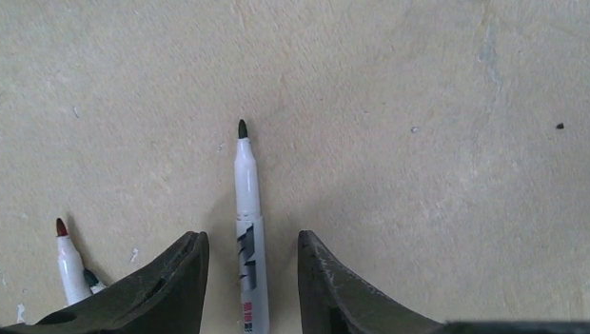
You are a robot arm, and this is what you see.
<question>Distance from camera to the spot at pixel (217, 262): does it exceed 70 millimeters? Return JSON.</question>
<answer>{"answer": true}</answer>
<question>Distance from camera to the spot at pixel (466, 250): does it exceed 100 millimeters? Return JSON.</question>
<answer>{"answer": true}</answer>
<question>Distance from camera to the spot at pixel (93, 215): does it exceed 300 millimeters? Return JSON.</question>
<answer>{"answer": false}</answer>
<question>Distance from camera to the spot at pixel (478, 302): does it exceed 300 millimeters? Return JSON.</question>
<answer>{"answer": false}</answer>
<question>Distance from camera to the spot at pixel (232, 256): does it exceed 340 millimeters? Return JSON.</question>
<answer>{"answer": false}</answer>
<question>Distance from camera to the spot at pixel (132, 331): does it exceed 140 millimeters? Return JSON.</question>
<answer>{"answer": false}</answer>
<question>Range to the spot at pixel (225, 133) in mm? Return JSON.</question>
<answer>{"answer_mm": 151}</answer>
